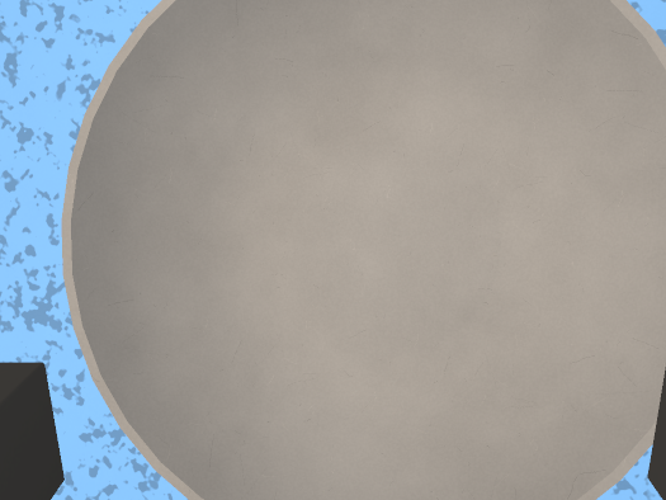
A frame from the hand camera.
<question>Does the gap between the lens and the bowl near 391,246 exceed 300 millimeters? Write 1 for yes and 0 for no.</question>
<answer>0</answer>
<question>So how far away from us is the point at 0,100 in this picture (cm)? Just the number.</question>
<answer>23.8</answer>
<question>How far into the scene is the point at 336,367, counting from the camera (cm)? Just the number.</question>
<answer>21.4</answer>
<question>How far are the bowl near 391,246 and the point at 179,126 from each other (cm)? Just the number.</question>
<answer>8.0</answer>
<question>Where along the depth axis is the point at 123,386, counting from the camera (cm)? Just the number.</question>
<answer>19.0</answer>
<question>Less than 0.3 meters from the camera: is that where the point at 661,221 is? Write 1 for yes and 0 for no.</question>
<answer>1</answer>
